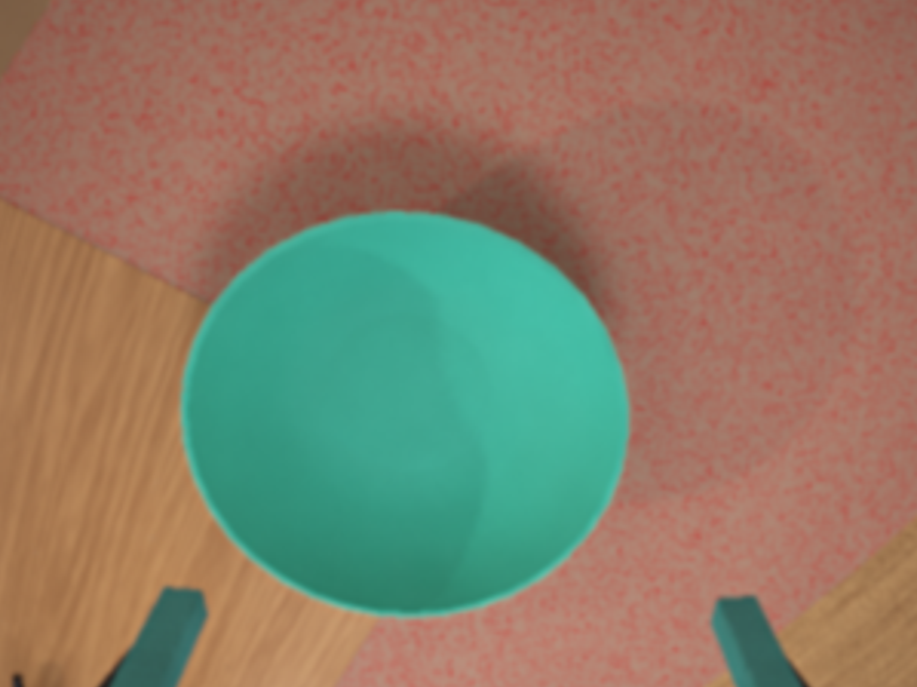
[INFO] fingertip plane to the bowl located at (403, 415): 203 millimeters
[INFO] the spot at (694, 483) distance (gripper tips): 261 millimeters
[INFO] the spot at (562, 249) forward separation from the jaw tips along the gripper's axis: 209 millimeters
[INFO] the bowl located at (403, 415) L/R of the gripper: Left
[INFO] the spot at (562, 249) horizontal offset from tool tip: Right 43 millimeters
